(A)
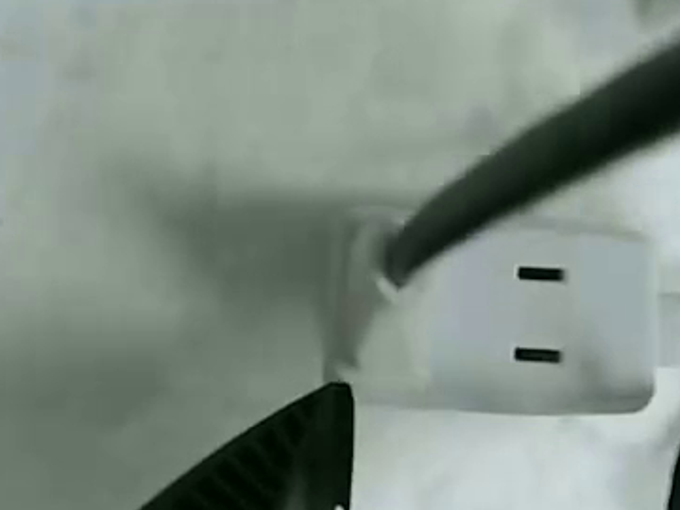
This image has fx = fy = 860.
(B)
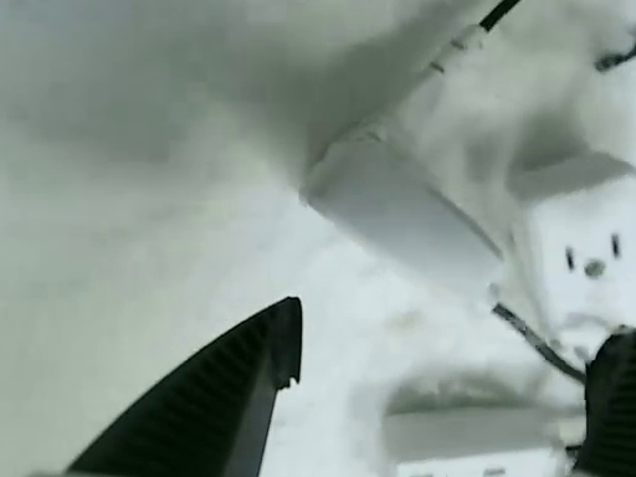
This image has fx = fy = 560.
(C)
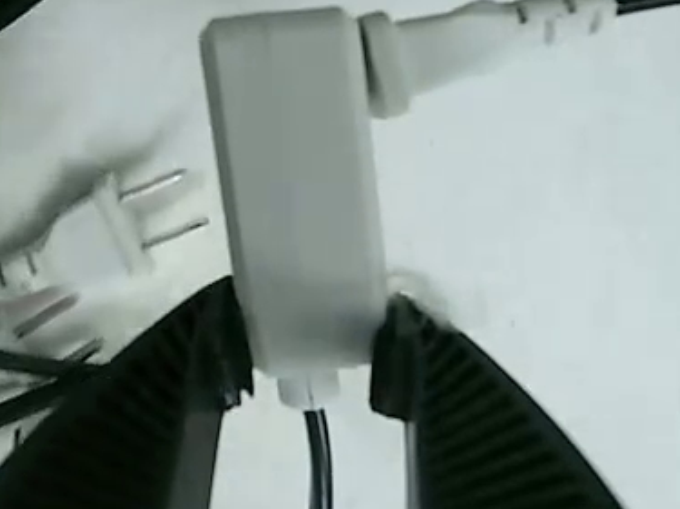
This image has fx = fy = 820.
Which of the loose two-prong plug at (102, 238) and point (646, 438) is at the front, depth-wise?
The loose two-prong plug at (102, 238) is closest.
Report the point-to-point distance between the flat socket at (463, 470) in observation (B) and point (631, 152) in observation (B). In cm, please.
It's about 10.7 centimetres.
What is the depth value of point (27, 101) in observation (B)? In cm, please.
14.3 centimetres from the camera.
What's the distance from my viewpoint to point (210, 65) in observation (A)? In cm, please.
The depth is 14.5 centimetres.
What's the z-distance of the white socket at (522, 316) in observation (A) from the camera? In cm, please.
Depth: 12.4 centimetres.
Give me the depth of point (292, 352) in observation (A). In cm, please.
Point (292, 352) in observation (A) sits about 14.4 centimetres away.
